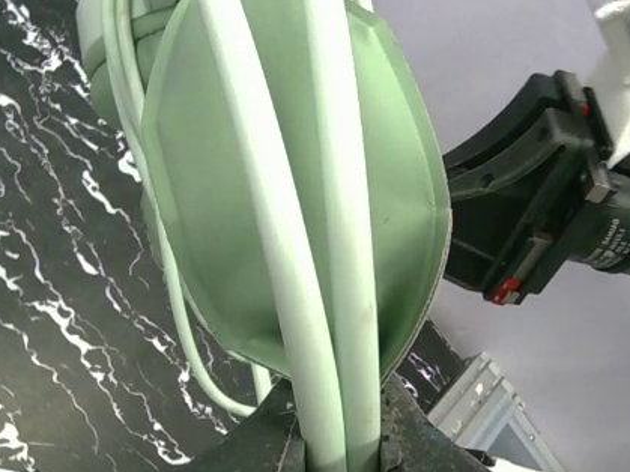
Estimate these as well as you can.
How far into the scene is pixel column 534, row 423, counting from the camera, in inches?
34.0 in
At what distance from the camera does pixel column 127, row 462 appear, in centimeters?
55.8 cm
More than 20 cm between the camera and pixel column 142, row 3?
Nope
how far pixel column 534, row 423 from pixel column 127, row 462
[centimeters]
56.1 cm
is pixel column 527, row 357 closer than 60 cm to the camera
Nope
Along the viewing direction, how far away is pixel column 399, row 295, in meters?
0.119 m
